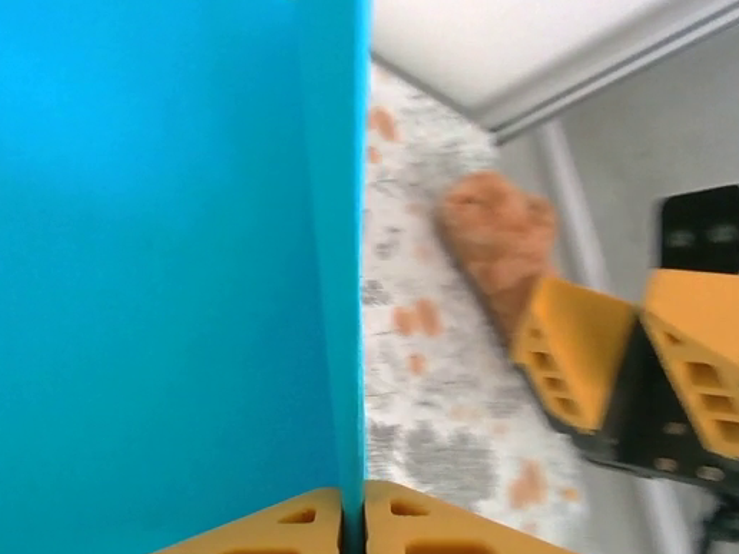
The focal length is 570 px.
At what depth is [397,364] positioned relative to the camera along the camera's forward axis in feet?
1.55

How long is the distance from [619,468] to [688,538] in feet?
1.78

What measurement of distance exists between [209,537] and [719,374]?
162 mm

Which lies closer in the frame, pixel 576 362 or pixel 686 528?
pixel 576 362

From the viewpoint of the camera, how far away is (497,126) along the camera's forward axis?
0.83 metres

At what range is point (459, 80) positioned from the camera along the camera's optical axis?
2.479 ft

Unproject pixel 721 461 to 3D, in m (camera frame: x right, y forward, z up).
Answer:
(0.125, 0.202, -0.066)

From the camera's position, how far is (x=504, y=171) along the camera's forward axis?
0.80m

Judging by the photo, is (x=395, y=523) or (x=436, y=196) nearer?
(x=395, y=523)

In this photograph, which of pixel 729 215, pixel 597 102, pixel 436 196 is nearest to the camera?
pixel 729 215

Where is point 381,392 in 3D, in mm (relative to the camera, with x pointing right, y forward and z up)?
(9, 443, -92)

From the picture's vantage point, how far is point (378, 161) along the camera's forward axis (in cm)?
54.9

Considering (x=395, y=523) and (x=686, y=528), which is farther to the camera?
(x=686, y=528)

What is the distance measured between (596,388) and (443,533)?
172mm

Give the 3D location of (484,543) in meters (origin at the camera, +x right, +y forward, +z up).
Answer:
(0.014, 0.069, -0.033)

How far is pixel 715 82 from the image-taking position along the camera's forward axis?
0.69 metres

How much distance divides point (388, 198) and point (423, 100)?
0.19m

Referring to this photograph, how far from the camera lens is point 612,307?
23.2 centimetres

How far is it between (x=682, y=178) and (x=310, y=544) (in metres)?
0.76

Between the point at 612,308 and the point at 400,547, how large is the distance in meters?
0.19

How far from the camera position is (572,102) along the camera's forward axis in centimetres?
77.3

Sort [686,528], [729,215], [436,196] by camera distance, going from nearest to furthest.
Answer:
1. [729,215]
2. [436,196]
3. [686,528]

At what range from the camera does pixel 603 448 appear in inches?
9.04
